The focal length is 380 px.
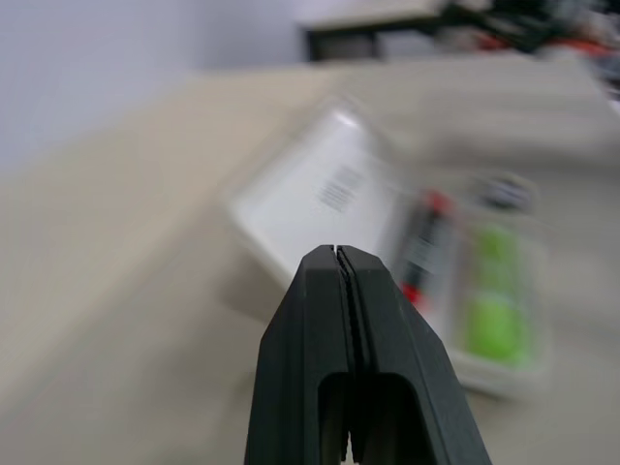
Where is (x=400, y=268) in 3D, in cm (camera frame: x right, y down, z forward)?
(5.5, 2.1, 23.2)

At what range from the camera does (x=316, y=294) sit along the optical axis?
0.069m

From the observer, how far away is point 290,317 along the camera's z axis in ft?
0.225

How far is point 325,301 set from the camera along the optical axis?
6.8 centimetres

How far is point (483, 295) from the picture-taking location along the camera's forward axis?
0.221 meters

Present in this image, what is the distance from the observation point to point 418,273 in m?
0.231

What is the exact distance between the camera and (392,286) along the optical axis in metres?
0.073

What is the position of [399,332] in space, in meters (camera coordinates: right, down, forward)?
(0.015, 0.017, 0.064)

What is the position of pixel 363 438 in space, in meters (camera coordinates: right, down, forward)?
(0.009, 0.035, 0.065)

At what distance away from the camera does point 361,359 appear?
0.062 metres

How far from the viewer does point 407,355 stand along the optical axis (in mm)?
61

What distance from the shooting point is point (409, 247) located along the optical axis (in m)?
0.248
